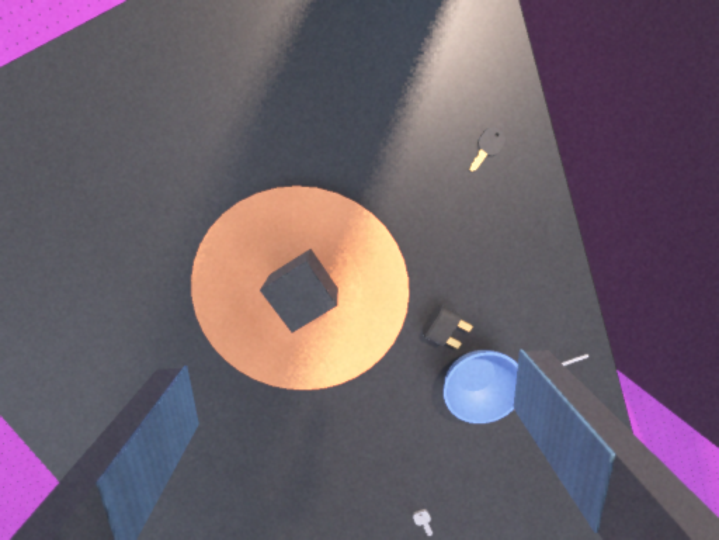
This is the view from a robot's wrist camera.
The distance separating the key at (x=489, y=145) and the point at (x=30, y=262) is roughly 46 centimetres.
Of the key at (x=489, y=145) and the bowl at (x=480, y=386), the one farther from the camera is the bowl.
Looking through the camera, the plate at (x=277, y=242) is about 36 centimetres away.
